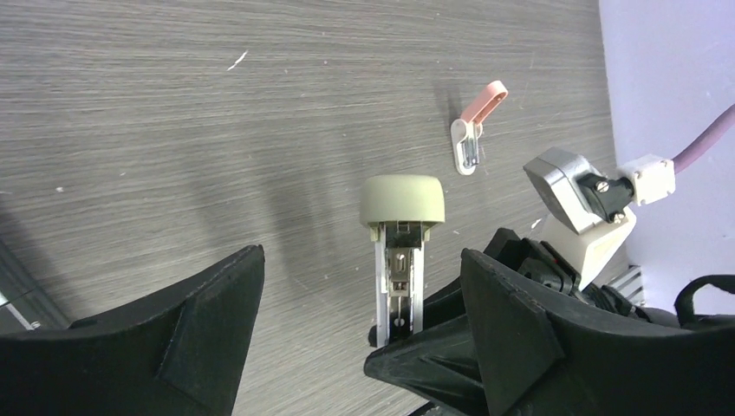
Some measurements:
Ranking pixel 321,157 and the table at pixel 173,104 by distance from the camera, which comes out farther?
pixel 321,157

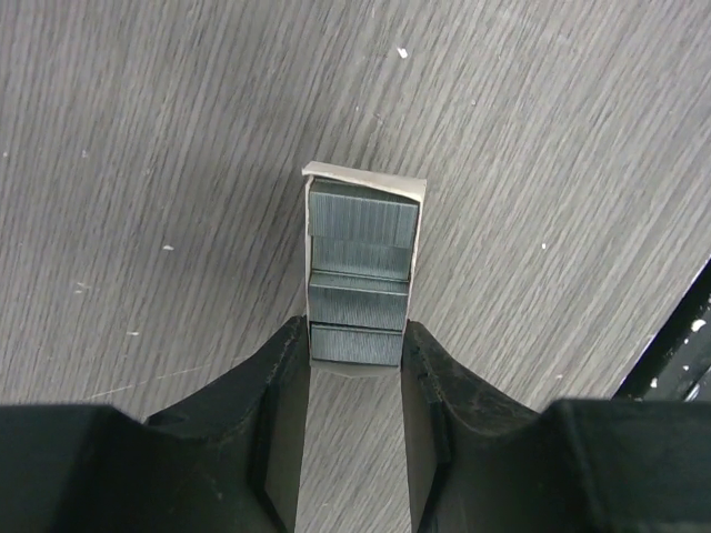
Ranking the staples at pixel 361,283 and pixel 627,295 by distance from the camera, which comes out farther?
pixel 627,295

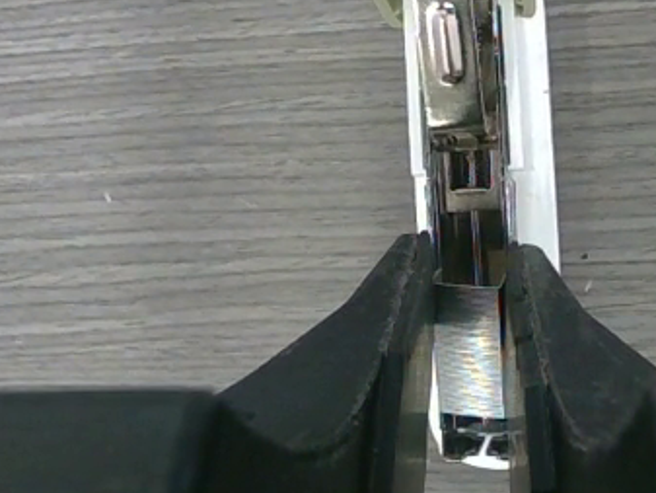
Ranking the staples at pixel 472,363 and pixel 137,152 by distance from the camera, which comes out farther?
pixel 137,152

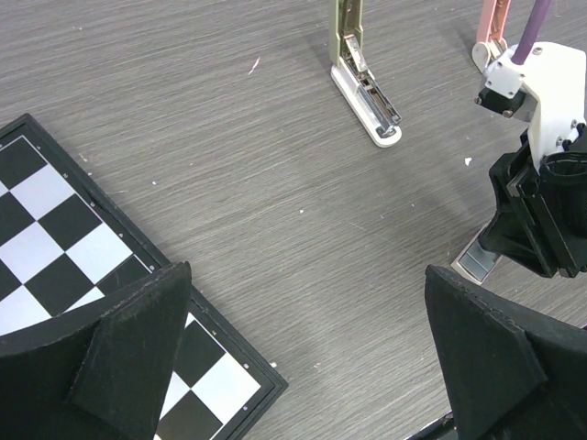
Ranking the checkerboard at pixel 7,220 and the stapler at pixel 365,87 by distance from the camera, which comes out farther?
stapler

